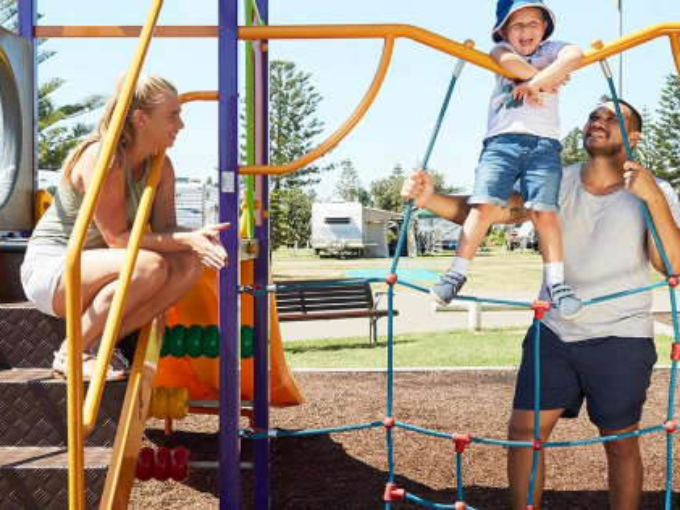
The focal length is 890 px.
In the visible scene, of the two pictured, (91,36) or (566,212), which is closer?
(566,212)

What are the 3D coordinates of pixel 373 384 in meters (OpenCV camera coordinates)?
(0.27, 1.05, 7.23)

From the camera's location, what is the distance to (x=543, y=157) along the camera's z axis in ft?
10.1

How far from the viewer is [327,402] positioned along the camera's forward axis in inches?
257

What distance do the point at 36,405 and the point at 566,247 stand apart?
1985mm

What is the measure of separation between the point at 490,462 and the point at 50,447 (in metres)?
2.66

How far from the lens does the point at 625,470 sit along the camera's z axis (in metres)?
3.21

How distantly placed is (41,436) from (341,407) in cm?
338

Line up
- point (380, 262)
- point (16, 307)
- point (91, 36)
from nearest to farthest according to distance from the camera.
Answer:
point (16, 307), point (91, 36), point (380, 262)

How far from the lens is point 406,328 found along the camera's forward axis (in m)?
12.0

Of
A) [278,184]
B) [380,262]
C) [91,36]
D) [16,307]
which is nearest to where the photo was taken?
[16,307]

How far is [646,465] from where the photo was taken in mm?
4912

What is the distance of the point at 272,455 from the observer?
533cm

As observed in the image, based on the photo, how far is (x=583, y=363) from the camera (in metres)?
3.16

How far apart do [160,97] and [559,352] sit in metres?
1.69

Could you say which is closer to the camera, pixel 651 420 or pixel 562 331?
pixel 562 331

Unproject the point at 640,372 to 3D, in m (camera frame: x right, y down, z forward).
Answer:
(1.05, 0.41, 3.12)

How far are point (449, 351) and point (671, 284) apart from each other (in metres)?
6.66

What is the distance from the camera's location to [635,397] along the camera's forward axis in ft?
10.3

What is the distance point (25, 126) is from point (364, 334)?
7052 millimetres

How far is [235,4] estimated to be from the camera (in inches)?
119

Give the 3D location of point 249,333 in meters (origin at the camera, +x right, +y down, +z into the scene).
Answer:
(-0.39, 0.34, 3.84)

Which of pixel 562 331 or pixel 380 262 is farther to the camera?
pixel 380 262
